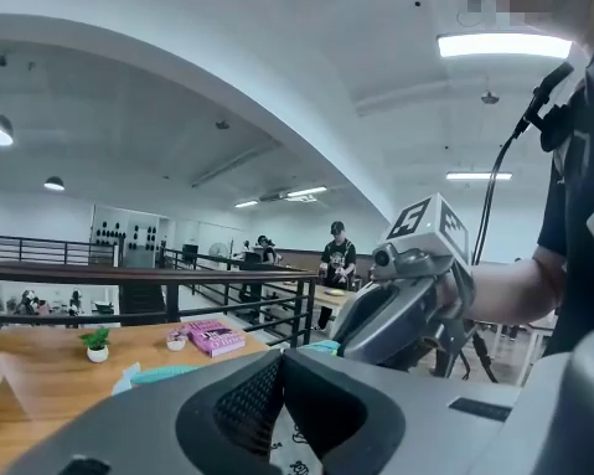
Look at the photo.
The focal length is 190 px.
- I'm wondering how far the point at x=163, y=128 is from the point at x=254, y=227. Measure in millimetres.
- About 3959 mm, straight-line.
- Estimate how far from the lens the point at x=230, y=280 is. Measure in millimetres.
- The point at x=230, y=280 sits about 1049 mm away.
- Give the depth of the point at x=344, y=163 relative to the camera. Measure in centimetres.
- Approximately 220.3 cm.
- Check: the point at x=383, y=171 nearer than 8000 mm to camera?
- Yes
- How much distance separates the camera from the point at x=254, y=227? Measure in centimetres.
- About 620.4 cm.
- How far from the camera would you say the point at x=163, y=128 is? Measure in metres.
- Estimated at 2.853 m.
